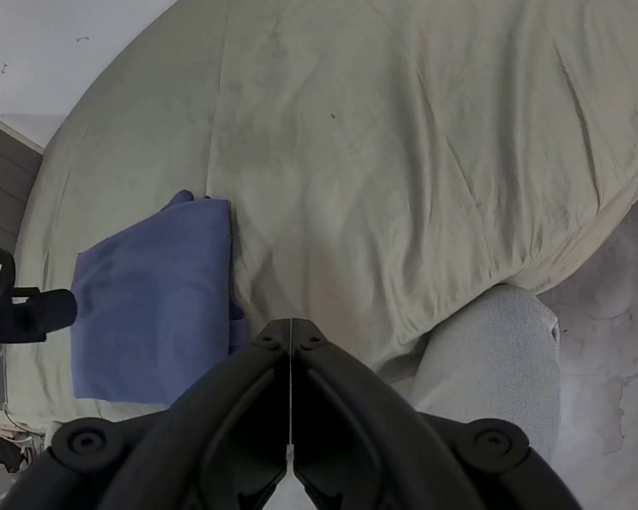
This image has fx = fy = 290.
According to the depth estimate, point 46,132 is 33.4 inches from the camera.
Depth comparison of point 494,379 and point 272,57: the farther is point 272,57.
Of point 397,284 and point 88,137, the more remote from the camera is point 88,137.
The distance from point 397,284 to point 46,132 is 60.6 inches.
